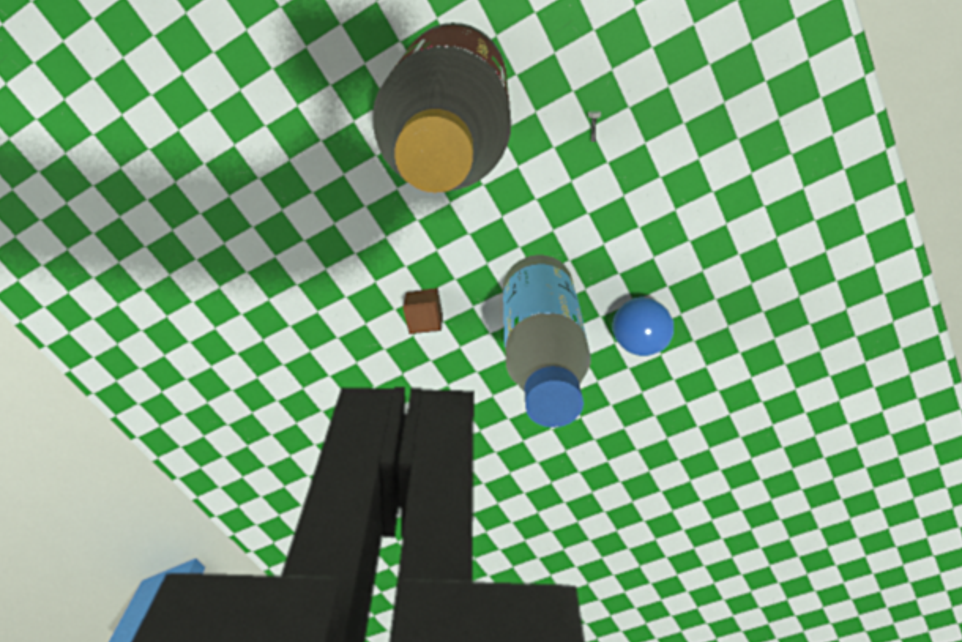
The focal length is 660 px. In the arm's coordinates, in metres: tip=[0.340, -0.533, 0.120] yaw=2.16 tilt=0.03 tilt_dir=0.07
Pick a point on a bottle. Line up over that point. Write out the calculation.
Bottle: at (445, 100)
Going straight down, the gripper lands at: (454, 155)
Gap right in the image ≈ -0.005 m
Gap up in the image ≈ 0.016 m
Image right, in the arm's axes = (cos(yaw), sin(yaw)) = (cos(2.16), sin(2.16)) = (-0.556, 0.831)
Image up, in the arm's axes = (-sin(yaw), cos(yaw)) = (-0.831, -0.556)
Move = gap right × image right + gap up × image up = -0.005 × (-0.556, 0.831) + 0.016 × (-0.831, -0.556) = (-0.011, -0.013) m
Target = tip + move = (0.340, -0.533) + (-0.011, -0.013) = (0.329, -0.546) m
Length of the move = √((-0.011)² + (-0.013)²) = 0.017 m
Lined up before moving (within 0.02 m)? 0.017 < 0.02, so yes
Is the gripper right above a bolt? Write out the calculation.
Bolt: at (593, 123)
Going straight down, the gripper lands at: (454, 155)
Gap right in the image ≈ 0.078 m
Gap up in the image ≈ -0.024 m (as if seen from straight overhead; perspective puts the point's pixel above the landing spot)
Image right, in the arm's axes = (cos(yaw), sin(yaw)) = (cos(2.16), sin(2.16)) = (-0.556, 0.831)
Image up, in the arm's axes = (-sin(yaw), cos(yaw)) = (-0.831, -0.556)
Move = gap right × image right + gap up × image up = 0.078 × (-0.556, 0.831) + (-0.024) × (-0.831, -0.556) = (-0.023, 0.078) m
Target = tip + move = (0.340, -0.533) + (-0.023, 0.078) = (0.317, -0.455) m
Length of the move = √((-0.023)² + 0.078²) = 0.081 m
Lined up (within 0.02 m)? 0.081 ≥ 0.02, so no
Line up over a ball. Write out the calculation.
Ball: at (642, 327)
Going straight down, the gripper lands at: (454, 155)
Gap right in the image ≈ 0.119 m
Gap up in the image ≈ -0.147 m
Image right, in the arm's axes = (cos(yaw), sin(yaw)) = (cos(2.16), sin(2.16)) = (-0.556, 0.831)
Image up, in the arm's axes = (-sin(yaw), cos(yaw)) = (-0.831, -0.556)
Move = gap right × image right + gap up × image up = 0.119 × (-0.556, 0.831) + (-0.147) × (-0.831, -0.556) = (0.056, 0.181) m
Target = tip + move = (0.340, -0.533) + (0.056, 0.181) = (0.396, -0.352) m
Length of the move = √(0.056² + 0.181²) = 0.189 m
Lined up before moving (within 0.02 m)? 0.189 ≥ 0.02, so no
